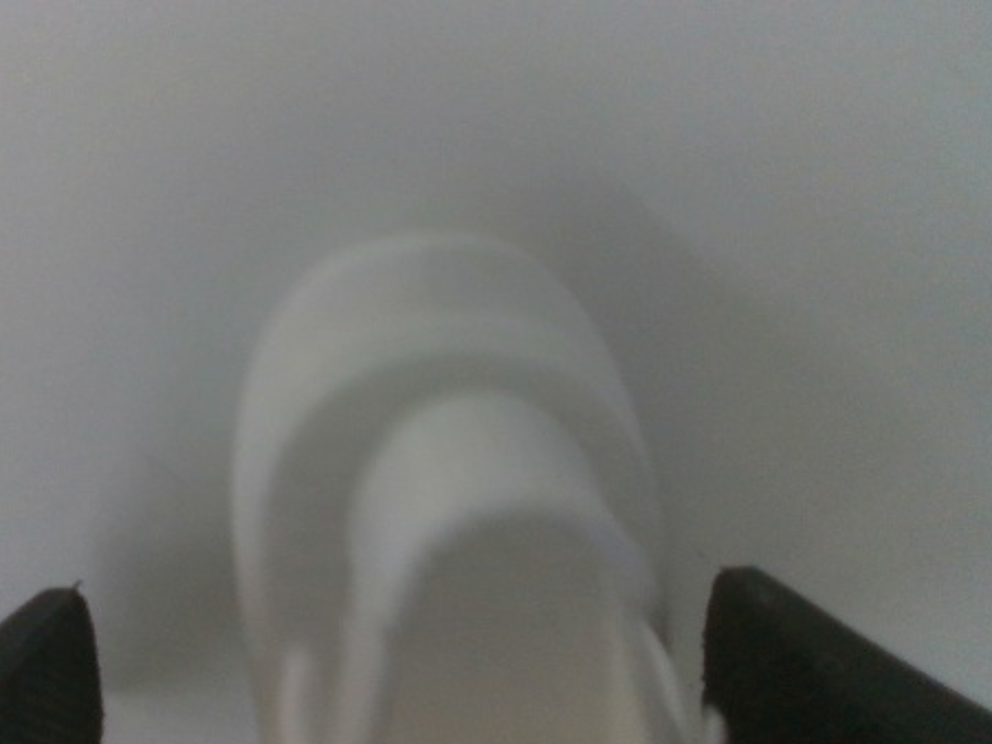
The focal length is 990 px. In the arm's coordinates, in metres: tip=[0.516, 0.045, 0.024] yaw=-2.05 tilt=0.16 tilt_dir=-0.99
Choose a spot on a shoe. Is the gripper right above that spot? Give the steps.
Shoe: at (447, 553)
Where the gripper would land: (410, 635)
Offset right in the image ≈ 0.005 m
Offset up in the image ≈ 0.009 m
Image right, in the arm's axes = (cos(yaw), sin(yaw)) = (cos(-2.05), sin(-2.05)) = (-0.461, -0.887)
Image up, in the arm's axes = (-sin(yaw), cos(yaw)) = (0.887, -0.461)
Move = offset right × image right + offset up × image up = 0.005 × (-0.461, -0.887) + 0.009 × (0.887, -0.461) = (0.006, -0.009) m
Target = tip + move = (0.516, 0.045) + (0.006, -0.009) = (0.522, 0.036) m
Distance to move = √(0.006² + (-0.009)²) = 0.011 m
Lined up (within 0.02 m)? 0.011 < 0.02, so yes
